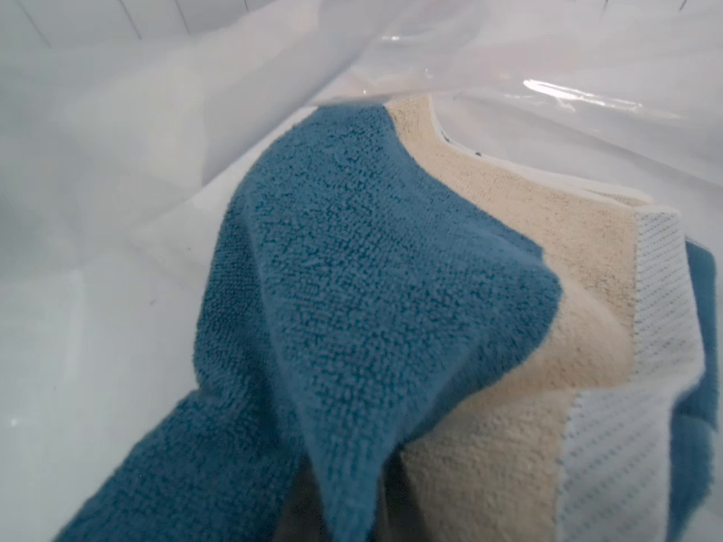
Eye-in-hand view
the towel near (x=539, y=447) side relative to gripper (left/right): Right.
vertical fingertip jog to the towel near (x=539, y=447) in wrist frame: 0.01 metres up.
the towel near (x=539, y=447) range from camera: 0.09 metres.
